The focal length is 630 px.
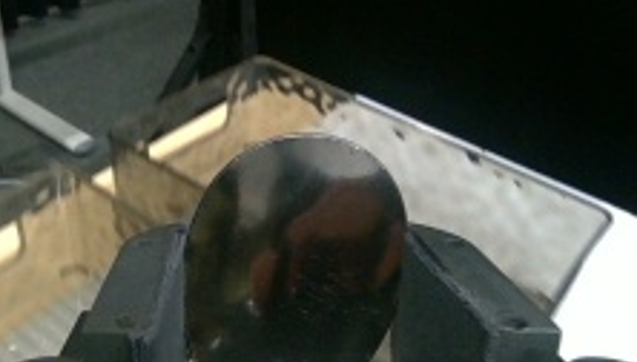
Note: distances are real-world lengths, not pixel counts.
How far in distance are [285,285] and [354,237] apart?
1.3cm

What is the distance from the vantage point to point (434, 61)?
107.0 cm

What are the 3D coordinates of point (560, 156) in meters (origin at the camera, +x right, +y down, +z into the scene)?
(0.356, -0.033, 0.988)

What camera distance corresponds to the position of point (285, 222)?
0.308 ft

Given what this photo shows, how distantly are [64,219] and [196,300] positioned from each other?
282 millimetres

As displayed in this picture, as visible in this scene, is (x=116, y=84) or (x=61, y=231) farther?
(x=116, y=84)

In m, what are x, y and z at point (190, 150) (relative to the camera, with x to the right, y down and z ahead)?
(-0.092, -0.021, 0.443)

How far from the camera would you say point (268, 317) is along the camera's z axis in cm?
9.5

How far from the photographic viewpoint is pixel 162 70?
2.03 meters

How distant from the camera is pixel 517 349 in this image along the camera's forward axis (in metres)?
0.07

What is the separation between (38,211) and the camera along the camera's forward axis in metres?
0.33

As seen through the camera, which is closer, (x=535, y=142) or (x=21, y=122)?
(x=535, y=142)

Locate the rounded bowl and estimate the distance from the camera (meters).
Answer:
(294, 268), 0.094 meters

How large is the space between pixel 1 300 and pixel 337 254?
298 millimetres

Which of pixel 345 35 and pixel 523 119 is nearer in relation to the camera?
pixel 523 119

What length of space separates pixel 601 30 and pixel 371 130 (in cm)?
60.2

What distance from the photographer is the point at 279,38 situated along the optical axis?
1.27 metres

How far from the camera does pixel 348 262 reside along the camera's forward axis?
0.10 metres
